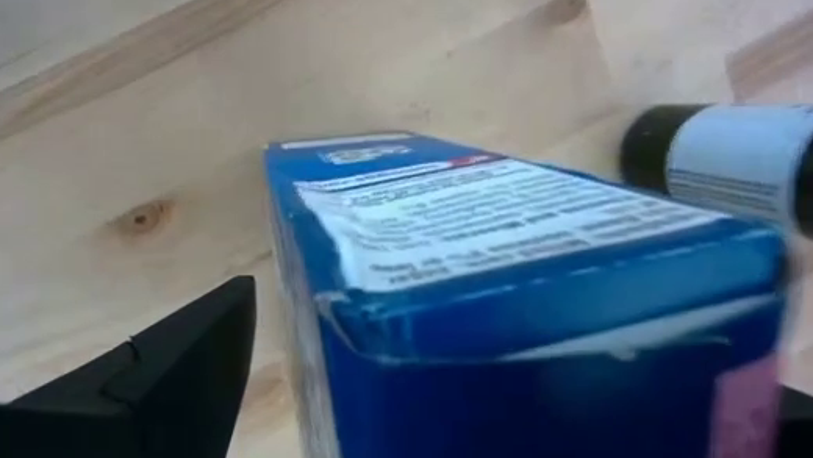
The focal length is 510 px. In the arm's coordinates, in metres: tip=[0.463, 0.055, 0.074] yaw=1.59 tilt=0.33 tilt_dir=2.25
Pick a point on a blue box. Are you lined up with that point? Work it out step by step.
Blue box: pixel (537, 308)
Where the gripper would land: (331, 249)
Gap right in the picture: about -0.010 m (as if seen from straight overhead; perspective puts the point's pixel right of the landing spot)
Gap up in the picture: about 0.019 m (as if seen from straight overhead; perspective puts the point's pixel below the landing spot)
Picture right, in the arm's axes = (cos(yaw), sin(yaw)) = (cos(1.59), sin(1.59)) = (-0.019, 1.000)
Picture up, in the arm's axes = (-sin(yaw), cos(yaw)) = (-1.000, -0.019)
Move = gap right * picture right + gap up * picture up = -0.010 * (-0.019, 1.000) + 0.019 * (-1.000, -0.019) = (-0.019, -0.010) m
New position = tip + move = (0.463, 0.055) + (-0.019, -0.010) = (0.444, 0.045) m
Distance to move = sqrt((-0.019)^2 + (-0.010)^2) = 0.021 m
Lined up (within 0.02 m)? 0.021 >= 0.02, so no
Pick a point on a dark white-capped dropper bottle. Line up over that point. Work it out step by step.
Dark white-capped dropper bottle: pixel (741, 160)
Where the gripper would land: (331, 249)
Gap right in the picture: about 0.099 m
Gap up in the picture: about 0.028 m
Picture right, in the arm's axes = (cos(yaw), sin(yaw)) = (cos(1.59), sin(1.59)) = (-0.019, 1.000)
Picture up, in the arm's axes = (-sin(yaw), cos(yaw)) = (-1.000, -0.019)
Move = gap right * picture right + gap up * picture up = 0.099 * (-0.019, 1.000) + 0.028 * (-1.000, -0.019) = (-0.030, 0.098) m
New position = tip + move = (0.463, 0.055) + (-0.030, 0.098) = (0.433, 0.153) m
Distance to move = sqrt((-0.030)^2 + 0.098^2) = 0.102 m
Lined up to begin with (within 0.02 m)? 0.102 >= 0.02, so no
